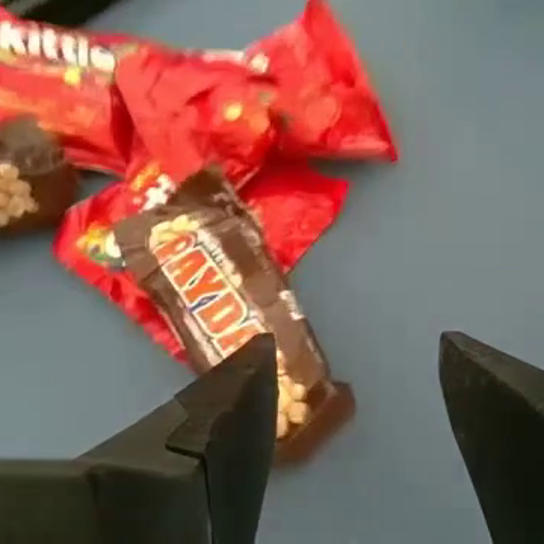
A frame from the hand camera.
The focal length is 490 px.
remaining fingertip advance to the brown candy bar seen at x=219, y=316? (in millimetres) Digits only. 30
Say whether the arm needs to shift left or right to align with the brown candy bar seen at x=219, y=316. left
